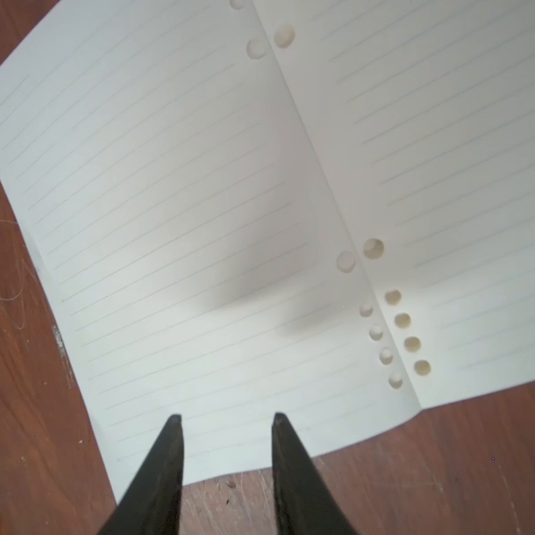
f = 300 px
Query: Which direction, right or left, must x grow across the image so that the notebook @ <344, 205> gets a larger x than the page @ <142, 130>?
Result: Right.
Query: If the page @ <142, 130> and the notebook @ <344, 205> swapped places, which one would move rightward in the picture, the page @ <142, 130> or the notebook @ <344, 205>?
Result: The page.
